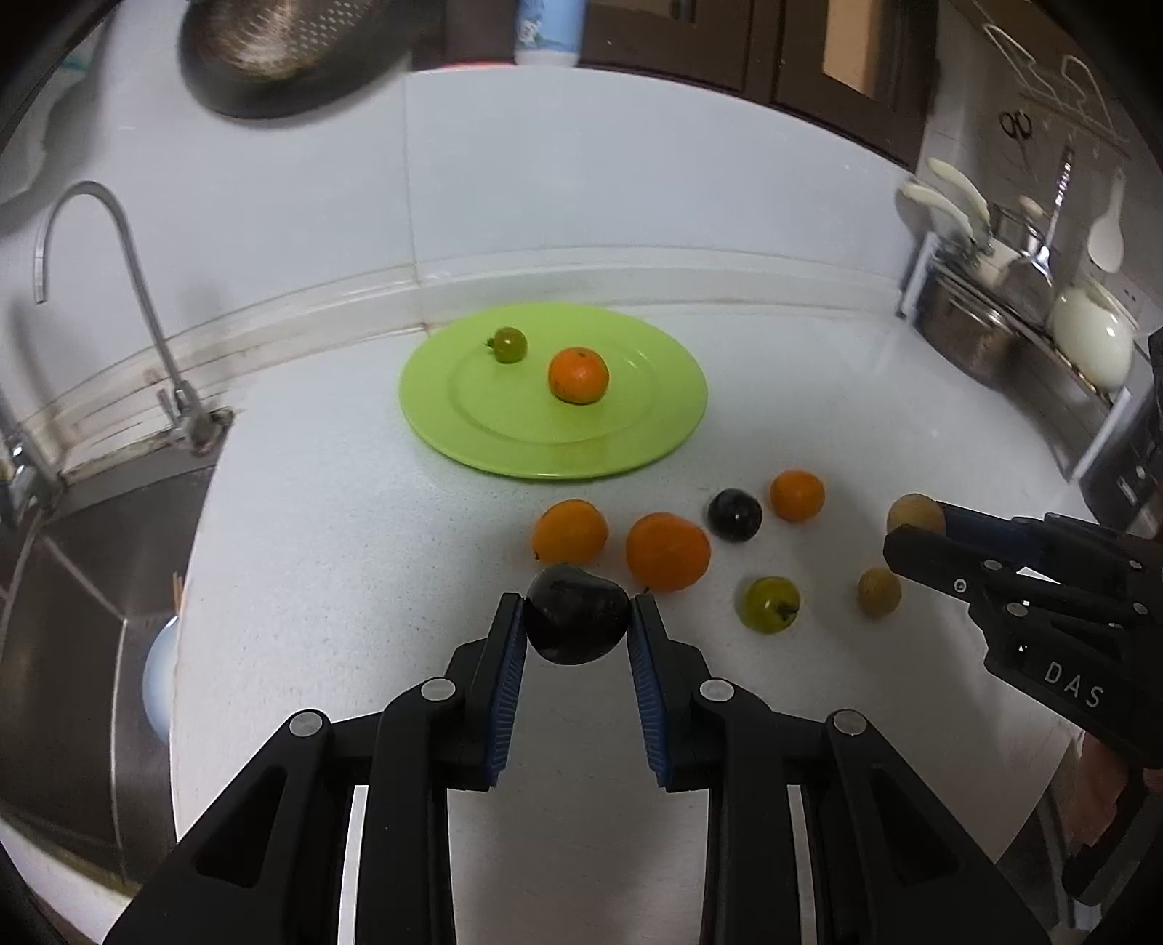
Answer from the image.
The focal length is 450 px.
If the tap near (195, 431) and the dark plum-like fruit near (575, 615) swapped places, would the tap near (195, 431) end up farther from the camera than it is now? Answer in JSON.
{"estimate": "no"}

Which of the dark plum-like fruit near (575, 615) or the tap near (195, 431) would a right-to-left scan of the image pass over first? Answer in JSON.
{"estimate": "the dark plum-like fruit"}

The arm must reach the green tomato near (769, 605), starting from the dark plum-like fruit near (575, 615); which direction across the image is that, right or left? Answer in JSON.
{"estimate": "right"}

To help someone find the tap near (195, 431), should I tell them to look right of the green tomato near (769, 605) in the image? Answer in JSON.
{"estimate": "no"}

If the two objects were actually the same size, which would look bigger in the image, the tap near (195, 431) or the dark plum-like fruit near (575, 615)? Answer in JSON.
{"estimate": "the dark plum-like fruit"}

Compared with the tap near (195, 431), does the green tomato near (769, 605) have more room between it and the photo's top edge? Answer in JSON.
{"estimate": "yes"}

